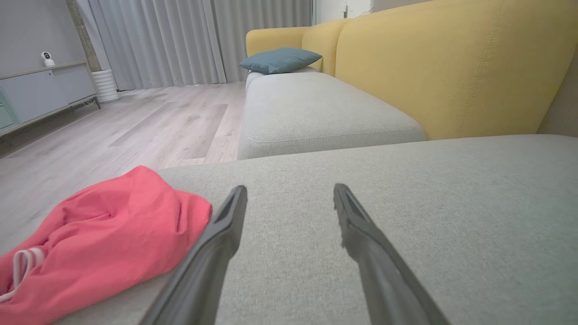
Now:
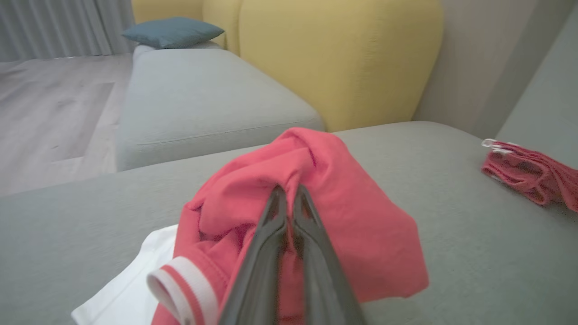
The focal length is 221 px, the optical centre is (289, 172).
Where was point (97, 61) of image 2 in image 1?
[215, 88]
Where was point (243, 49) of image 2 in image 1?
[338, 71]
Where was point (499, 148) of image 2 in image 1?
out of view
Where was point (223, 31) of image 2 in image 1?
[321, 57]
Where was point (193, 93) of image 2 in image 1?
[300, 105]
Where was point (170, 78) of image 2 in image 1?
[279, 95]
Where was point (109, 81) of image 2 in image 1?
[224, 103]
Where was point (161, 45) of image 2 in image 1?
[270, 71]
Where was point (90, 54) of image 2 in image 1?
[210, 83]
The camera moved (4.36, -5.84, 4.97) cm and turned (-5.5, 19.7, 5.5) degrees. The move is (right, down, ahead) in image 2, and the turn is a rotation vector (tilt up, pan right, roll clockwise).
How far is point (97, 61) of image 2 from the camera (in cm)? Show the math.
In image 1: (215, 88)
Lens distortion: too large to triangulate
Depth by eye ≈ 240.8 cm
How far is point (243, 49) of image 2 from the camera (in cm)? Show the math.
In image 1: (338, 71)
Lens distortion: small
Corrected for the turn = (338, 71) rotated by (5.5, -19.7, -5.5) degrees = (250, 44)
Shift in x = 250 - 243 = 7 px, too small to triangulate
Depth by eye ≈ 135.5 cm
